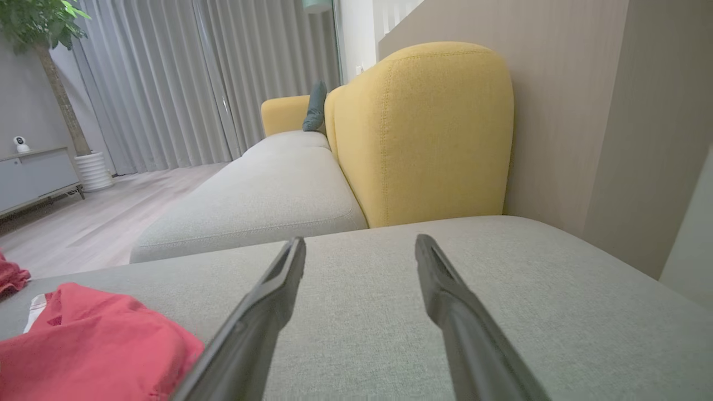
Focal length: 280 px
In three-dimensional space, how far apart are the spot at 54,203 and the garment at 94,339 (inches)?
Between the spot at 54,203 and the garment at 94,339, the distance is 139.9 inches.

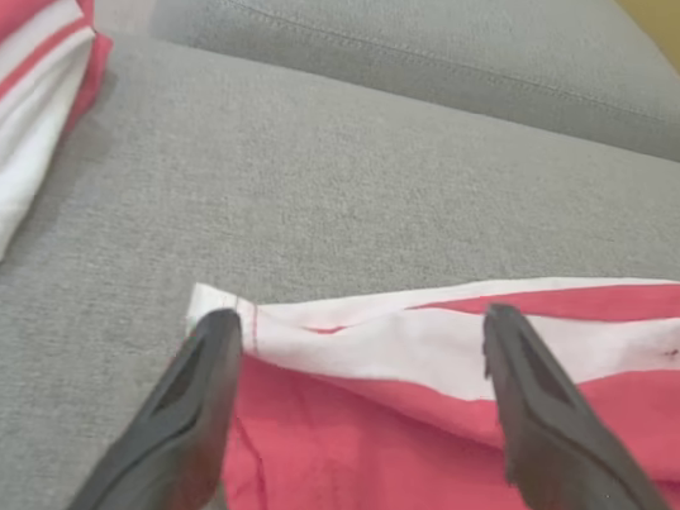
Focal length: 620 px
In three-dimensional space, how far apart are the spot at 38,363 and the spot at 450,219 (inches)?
Between the spot at 38,363 and the spot at 450,219, the distance is 6.9 inches.

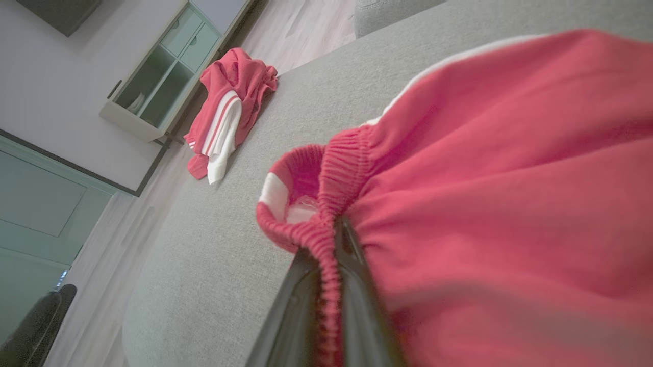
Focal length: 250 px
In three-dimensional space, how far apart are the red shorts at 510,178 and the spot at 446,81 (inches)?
Between the red shorts at 510,178 and the spot at 446,81, the distance is 2.2 inches.

